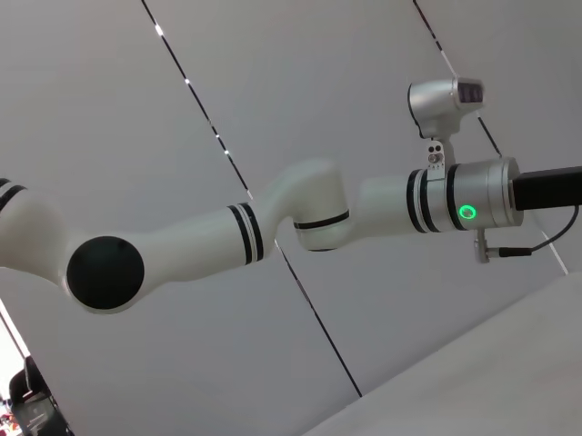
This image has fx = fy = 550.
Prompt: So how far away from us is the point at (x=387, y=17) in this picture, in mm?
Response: 920mm

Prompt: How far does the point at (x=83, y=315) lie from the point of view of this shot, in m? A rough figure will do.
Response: 0.85m

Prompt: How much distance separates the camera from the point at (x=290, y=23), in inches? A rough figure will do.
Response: 35in

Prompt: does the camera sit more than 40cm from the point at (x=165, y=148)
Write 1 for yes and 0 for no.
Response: 1

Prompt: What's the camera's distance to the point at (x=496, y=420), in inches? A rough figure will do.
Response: 23in

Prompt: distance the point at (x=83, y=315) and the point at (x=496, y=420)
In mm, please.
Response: 600mm

